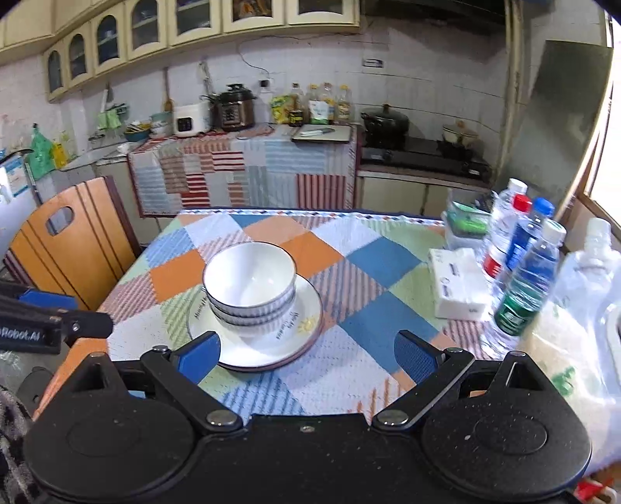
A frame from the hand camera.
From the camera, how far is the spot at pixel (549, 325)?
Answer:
23.1 centimetres.
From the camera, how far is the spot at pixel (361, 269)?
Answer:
55.8 centimetres.
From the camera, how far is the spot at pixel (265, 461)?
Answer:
4.5 centimetres.
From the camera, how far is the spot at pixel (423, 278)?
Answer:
52.8 centimetres.
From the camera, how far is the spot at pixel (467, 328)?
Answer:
42.5 centimetres.
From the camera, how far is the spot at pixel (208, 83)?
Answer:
150.8 centimetres.
